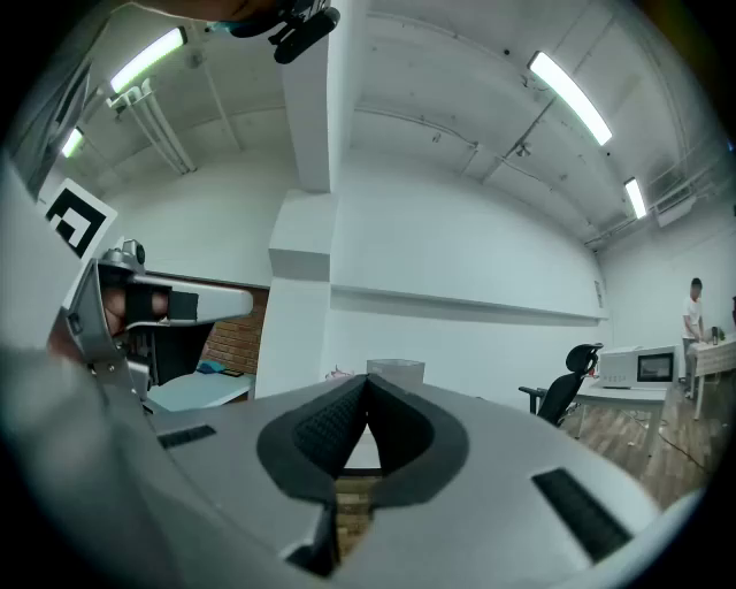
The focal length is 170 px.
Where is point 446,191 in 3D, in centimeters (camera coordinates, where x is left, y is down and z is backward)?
(-76.6, -100.1, -149.6)

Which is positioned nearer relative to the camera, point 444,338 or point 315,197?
point 315,197

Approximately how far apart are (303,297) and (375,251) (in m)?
0.60

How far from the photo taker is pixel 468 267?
1.30 metres

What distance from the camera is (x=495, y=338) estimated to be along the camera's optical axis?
1.30 metres

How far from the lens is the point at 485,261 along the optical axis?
1342mm

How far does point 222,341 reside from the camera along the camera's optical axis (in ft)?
3.44

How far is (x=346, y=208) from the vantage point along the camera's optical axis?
1297mm

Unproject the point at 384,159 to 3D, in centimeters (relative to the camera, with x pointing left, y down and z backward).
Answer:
(-15.4, -135.5, -150.9)

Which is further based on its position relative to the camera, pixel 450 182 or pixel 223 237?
pixel 450 182

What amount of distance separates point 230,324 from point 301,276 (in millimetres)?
694

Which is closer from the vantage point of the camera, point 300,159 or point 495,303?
point 300,159

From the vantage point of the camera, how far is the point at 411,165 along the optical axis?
153.4cm

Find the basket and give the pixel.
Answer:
(396, 369)

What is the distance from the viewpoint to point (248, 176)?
1.30 meters

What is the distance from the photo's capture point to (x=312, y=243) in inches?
39.08

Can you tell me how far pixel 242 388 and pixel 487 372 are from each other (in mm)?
1811

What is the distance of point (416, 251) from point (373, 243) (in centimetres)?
34.0
